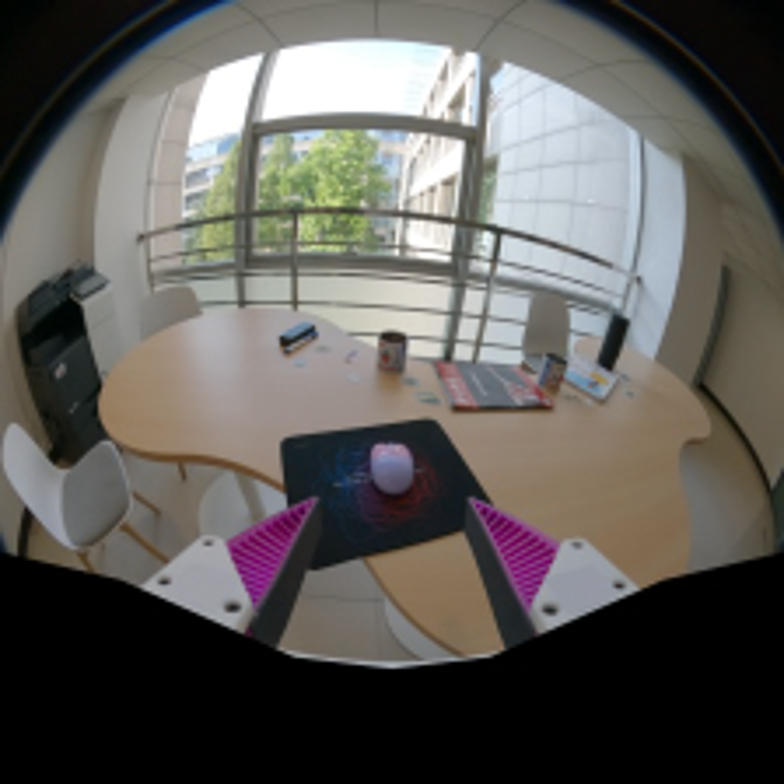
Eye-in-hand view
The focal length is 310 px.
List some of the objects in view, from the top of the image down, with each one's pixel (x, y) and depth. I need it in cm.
1. white chair: [166, 306], 116.8 cm
2. white chair: [547, 330], 162.1 cm
3. black stapler: [299, 334], 83.4 cm
4. black cylindrical speaker: [614, 337], 88.4 cm
5. mug: [390, 344], 70.8 cm
6. mug: [551, 372], 73.5 cm
7. red and black magazine: [467, 383], 73.2 cm
8. white computer mouse: [390, 463], 43.3 cm
9. black mouse pad: [330, 467], 47.3 cm

